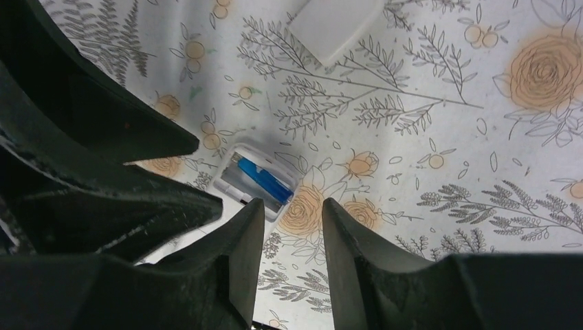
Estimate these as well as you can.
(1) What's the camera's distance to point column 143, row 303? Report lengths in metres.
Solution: 0.039
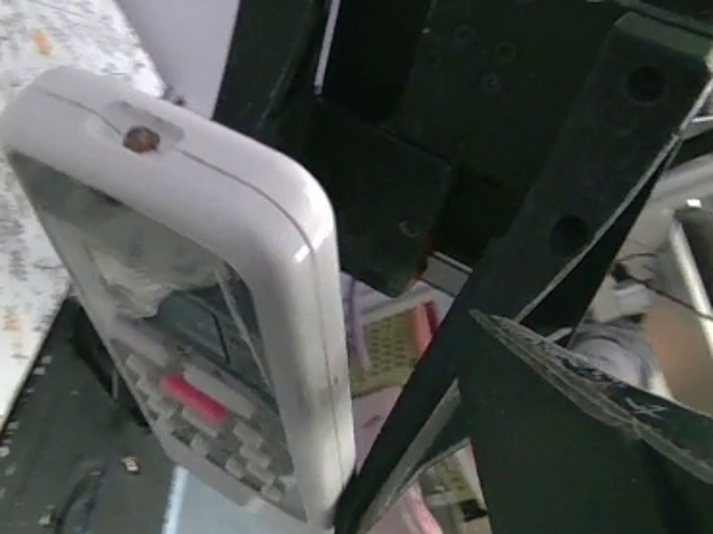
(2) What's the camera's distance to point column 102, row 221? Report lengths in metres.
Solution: 0.121
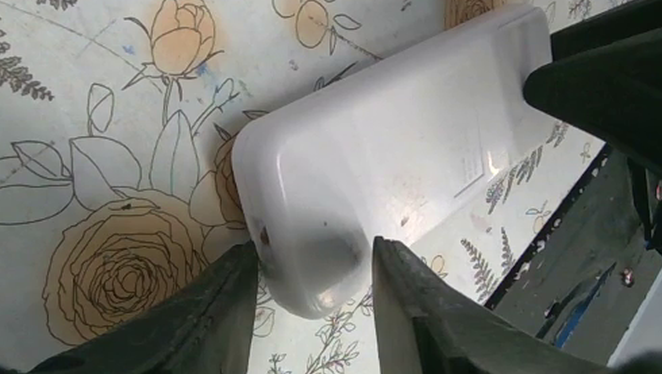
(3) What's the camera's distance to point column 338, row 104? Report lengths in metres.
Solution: 0.143
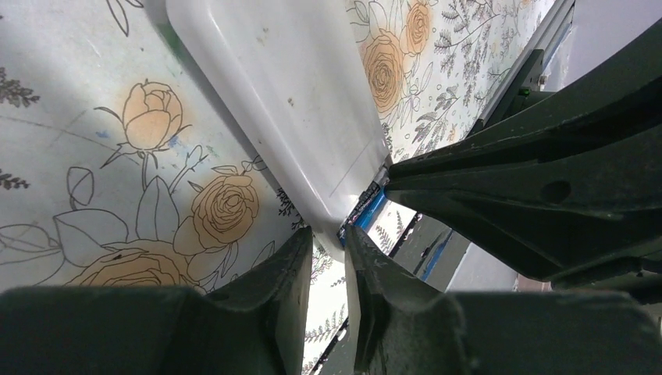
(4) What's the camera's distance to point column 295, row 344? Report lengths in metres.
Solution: 0.097
